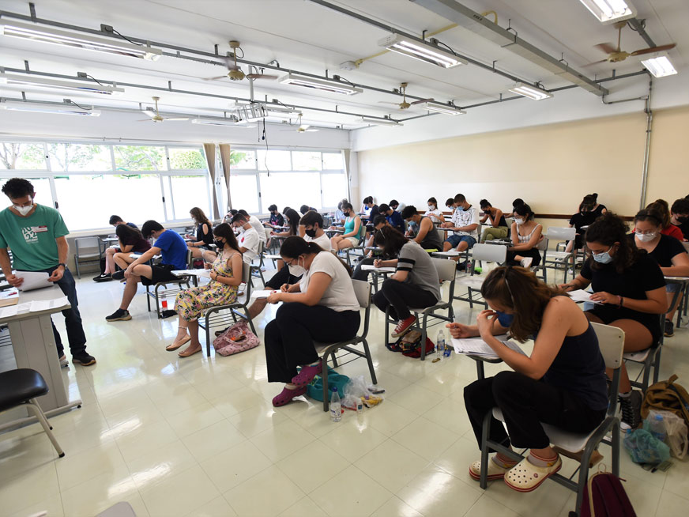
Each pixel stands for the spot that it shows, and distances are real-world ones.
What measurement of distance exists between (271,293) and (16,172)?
298 inches

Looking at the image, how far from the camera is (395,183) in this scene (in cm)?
1120

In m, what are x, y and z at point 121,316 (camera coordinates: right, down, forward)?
(-2.75, 0.72, 4.67)

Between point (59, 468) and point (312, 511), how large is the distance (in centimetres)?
151

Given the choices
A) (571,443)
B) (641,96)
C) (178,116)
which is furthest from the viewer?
(178,116)

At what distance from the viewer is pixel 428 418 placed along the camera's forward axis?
2423 millimetres

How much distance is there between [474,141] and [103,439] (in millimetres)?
8959

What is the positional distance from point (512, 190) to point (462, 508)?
7.89 meters

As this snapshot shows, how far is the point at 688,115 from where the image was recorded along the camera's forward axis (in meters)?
6.03

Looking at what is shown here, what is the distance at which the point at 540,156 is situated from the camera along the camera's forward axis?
7816 millimetres

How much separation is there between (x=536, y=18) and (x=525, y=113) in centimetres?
403

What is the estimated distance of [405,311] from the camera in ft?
10.7

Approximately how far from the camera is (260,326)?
14.1 ft

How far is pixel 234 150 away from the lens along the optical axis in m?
9.93

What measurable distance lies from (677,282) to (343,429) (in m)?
2.81

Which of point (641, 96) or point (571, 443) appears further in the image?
point (641, 96)

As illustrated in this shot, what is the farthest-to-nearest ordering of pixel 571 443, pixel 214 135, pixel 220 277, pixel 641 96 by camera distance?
pixel 214 135 → pixel 641 96 → pixel 220 277 → pixel 571 443

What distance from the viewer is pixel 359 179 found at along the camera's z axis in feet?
40.7

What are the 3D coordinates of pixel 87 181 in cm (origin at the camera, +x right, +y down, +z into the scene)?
(-549, -165, 812)

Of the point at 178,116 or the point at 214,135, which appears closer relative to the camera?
the point at 178,116

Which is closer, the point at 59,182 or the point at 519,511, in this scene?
the point at 519,511

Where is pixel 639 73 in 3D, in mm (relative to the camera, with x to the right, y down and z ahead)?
(4988, -3115, 6145)

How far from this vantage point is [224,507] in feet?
6.01
